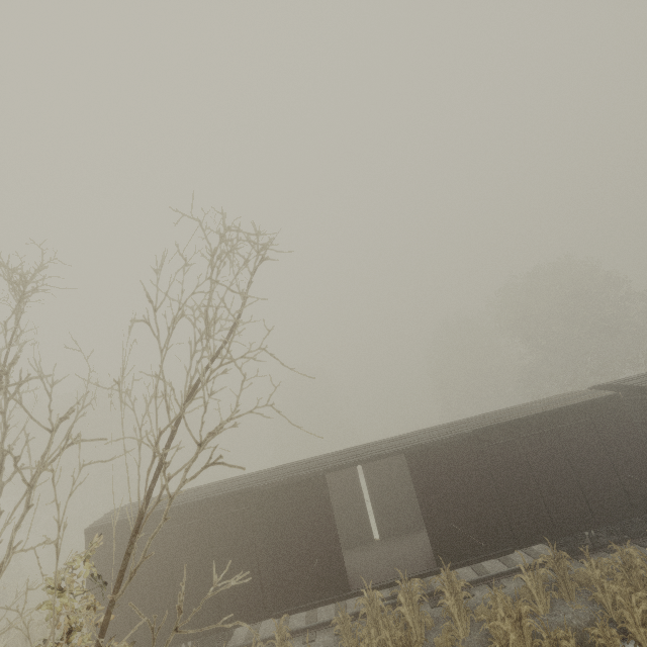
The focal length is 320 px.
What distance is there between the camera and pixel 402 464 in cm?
1395

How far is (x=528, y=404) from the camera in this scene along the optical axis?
41.1ft

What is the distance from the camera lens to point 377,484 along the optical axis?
1373cm

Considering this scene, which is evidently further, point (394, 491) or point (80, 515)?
point (80, 515)

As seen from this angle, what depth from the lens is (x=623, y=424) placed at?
11094mm

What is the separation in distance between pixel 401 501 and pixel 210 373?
1211 centimetres

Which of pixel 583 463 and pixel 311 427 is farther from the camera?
pixel 311 427

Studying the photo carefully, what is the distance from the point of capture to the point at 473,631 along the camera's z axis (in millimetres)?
9023

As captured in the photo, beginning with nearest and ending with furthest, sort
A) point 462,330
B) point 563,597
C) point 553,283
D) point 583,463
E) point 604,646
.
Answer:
point 604,646
point 563,597
point 583,463
point 553,283
point 462,330

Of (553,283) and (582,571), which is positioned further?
(553,283)

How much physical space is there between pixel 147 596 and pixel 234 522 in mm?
3224

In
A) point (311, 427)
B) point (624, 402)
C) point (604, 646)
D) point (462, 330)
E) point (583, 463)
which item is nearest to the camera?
point (604, 646)

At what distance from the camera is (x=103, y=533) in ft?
34.2

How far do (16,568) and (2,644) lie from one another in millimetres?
16996

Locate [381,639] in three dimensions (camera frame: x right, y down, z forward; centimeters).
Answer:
(152, 827, 847)

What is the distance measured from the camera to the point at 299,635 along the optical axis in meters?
10.3

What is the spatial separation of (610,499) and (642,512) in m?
0.99

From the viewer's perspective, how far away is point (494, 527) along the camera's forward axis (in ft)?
33.6
